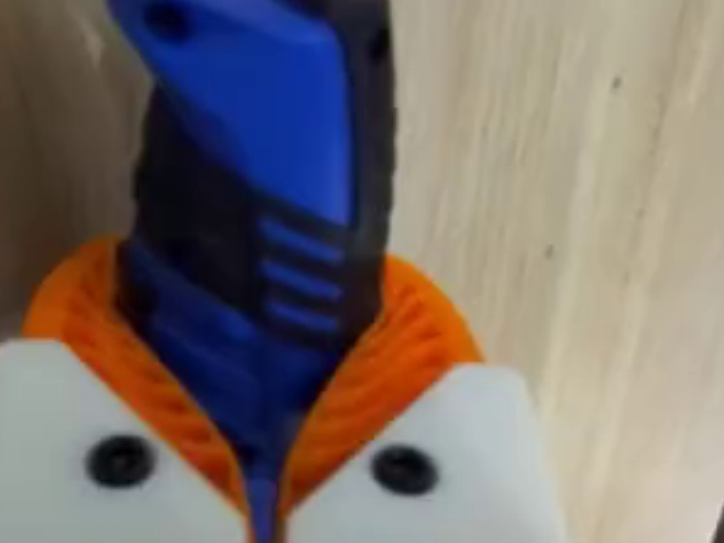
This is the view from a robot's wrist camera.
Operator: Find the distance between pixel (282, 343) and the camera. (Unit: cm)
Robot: 16.2 cm
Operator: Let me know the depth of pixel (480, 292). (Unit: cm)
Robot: 27.9 cm
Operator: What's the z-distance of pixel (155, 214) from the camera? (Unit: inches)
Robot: 6.3 in
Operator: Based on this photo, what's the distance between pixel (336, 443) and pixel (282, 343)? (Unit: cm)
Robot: 2.5 cm
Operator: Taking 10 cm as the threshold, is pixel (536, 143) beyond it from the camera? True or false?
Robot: True
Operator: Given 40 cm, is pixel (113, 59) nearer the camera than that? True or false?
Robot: True
